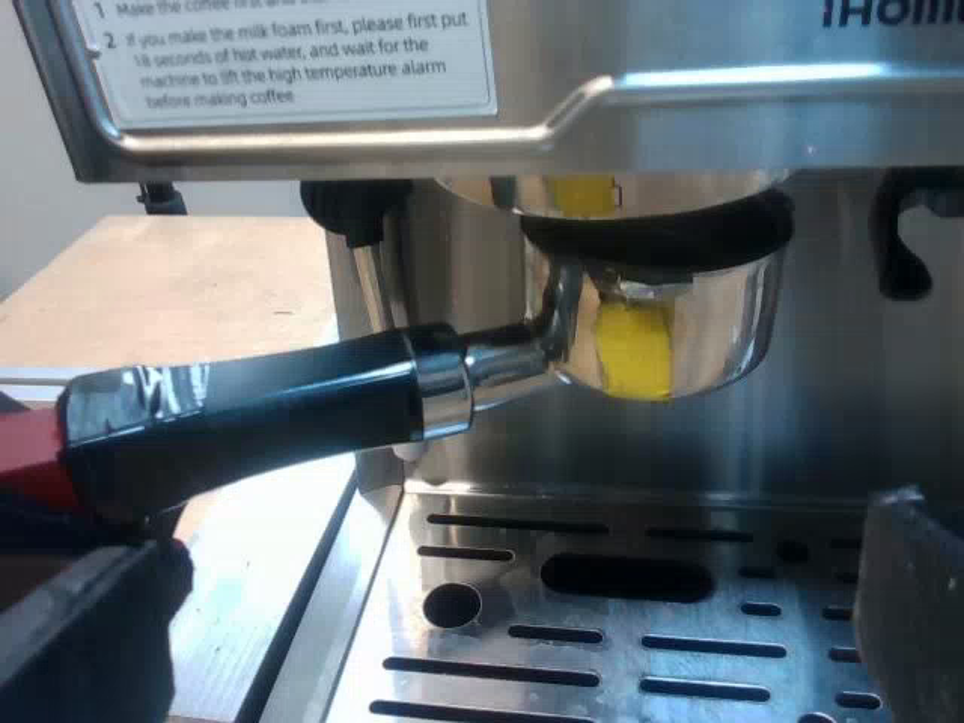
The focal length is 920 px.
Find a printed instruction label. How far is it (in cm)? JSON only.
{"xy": [286, 53], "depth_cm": 15.3}
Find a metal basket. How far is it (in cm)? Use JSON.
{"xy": [678, 332], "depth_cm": 20.4}
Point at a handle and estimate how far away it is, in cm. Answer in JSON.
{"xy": [241, 422], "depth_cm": 19.3}
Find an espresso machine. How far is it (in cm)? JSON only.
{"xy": [723, 106], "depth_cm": 14.6}
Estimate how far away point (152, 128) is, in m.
0.16
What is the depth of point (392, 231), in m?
0.30
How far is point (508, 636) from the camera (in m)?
0.29
